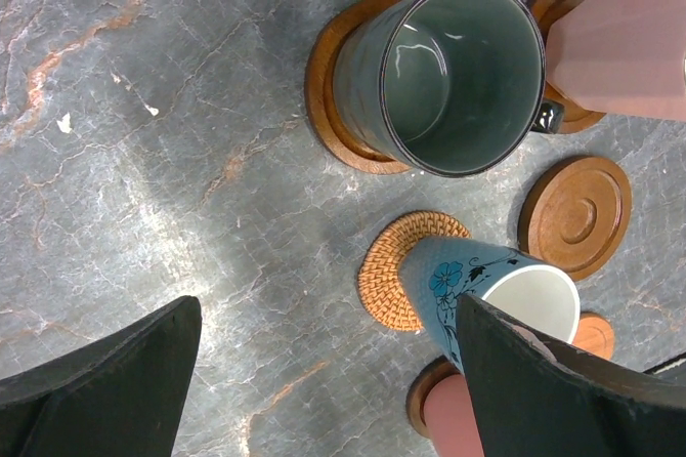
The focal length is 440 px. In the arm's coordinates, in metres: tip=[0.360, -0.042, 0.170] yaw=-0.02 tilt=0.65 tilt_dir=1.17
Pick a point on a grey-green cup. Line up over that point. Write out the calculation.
Grey-green cup: at (440, 67)
Spot straight below the gripper: (262, 209)
Error right in the image ≈ 0.116 m
Error up in the image ≈ 0.090 m
Image right, in the arm's axes = (cos(yaw), sin(yaw)) = (cos(-0.02), sin(-0.02)) = (1.000, -0.020)
Image up, in the arm's axes = (-sin(yaw), cos(yaw)) = (0.020, 1.000)
Move = error right * image right + error up * image up = 0.116 * (1.000, -0.020) + 0.090 * (0.020, 1.000) = (0.118, 0.088) m
New position = tip + move = (0.360, -0.042) + (0.118, 0.088) = (0.478, 0.046) m
Distance to move = sqrt(0.118^2 + 0.088^2) = 0.147 m
Lined up already (within 0.02 m)? 0.147 >= 0.02, so no
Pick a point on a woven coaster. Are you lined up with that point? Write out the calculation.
Woven coaster: at (416, 225)
Spot straight below the gripper: (262, 209)
Error right in the image ≈ 0.113 m
Error up in the image ≈ -0.020 m
Image right, in the arm's axes = (cos(yaw), sin(yaw)) = (cos(-0.02), sin(-0.02)) = (1.000, -0.020)
Image up, in the arm's axes = (-sin(yaw), cos(yaw)) = (0.020, 1.000)
Move = error right * image right + error up * image up = 0.113 * (1.000, -0.020) + (-0.020) * (0.020, 1.000) = (0.113, -0.022) m
New position = tip + move = (0.360, -0.042) + (0.113, -0.022) = (0.473, -0.064) m
Distance to move = sqrt(0.113^2 + (-0.022)^2) = 0.115 m
Lined up (within 0.02 m)? 0.115 >= 0.02, so no
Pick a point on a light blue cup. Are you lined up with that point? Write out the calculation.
Light blue cup: at (453, 266)
Spot straight below the gripper: (262, 209)
Error right in the image ≈ 0.102 m
Error up in the image ≈ -0.027 m
Image right, in the arm's axes = (cos(yaw), sin(yaw)) = (cos(-0.02), sin(-0.02)) = (1.000, -0.020)
Image up, in the arm's axes = (-sin(yaw), cos(yaw)) = (0.020, 1.000)
Move = error right * image right + error up * image up = 0.102 * (1.000, -0.020) + (-0.027) * (0.020, 1.000) = (0.101, -0.029) m
New position = tip + move = (0.360, -0.042) + (0.101, -0.029) = (0.461, -0.071) m
Distance to move = sqrt(0.101^2 + (-0.029)^2) = 0.105 m
Lined up (within 0.02 m)? 0.105 >= 0.02, so no
